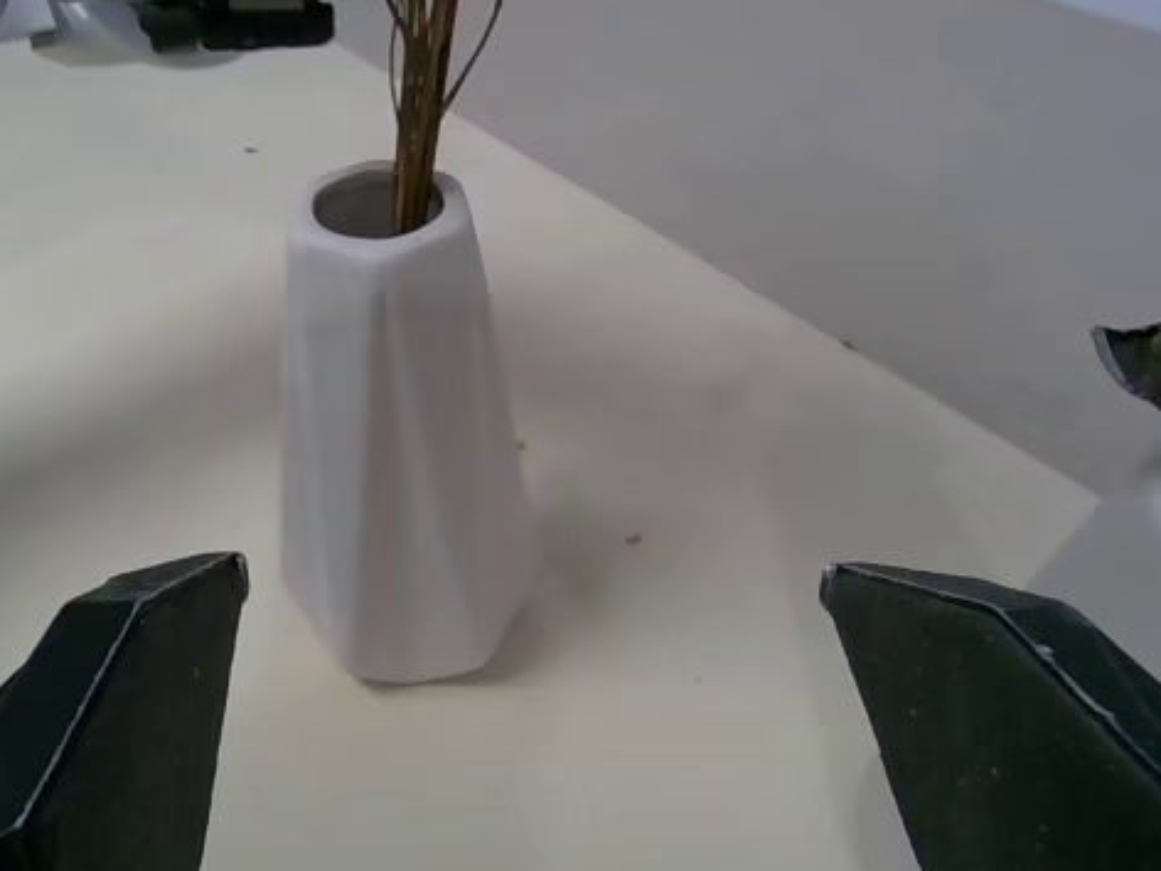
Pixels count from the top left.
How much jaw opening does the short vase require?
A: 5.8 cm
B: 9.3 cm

A

